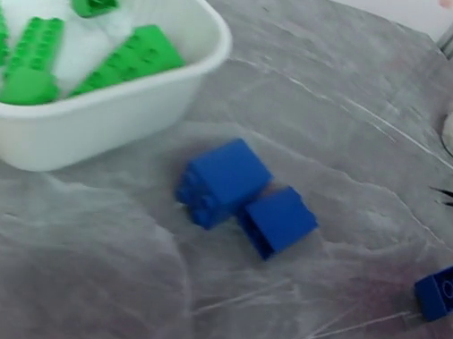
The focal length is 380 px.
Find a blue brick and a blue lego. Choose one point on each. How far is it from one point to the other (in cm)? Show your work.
Blue brick: at (276, 220), depth ≈ 21.8 cm
Blue lego: at (442, 292), depth ≈ 23.8 cm
Offset in the image plane ≈ 13.2 cm
Depth offset = 23.8 − 21.8 = 2.0 cm
Distance = √(offset in the image plane² + depth offset²) = √(13.2² + 2.0²) = 13.4 cm
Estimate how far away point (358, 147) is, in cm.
31.0
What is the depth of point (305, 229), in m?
0.224
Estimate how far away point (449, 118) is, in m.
0.379
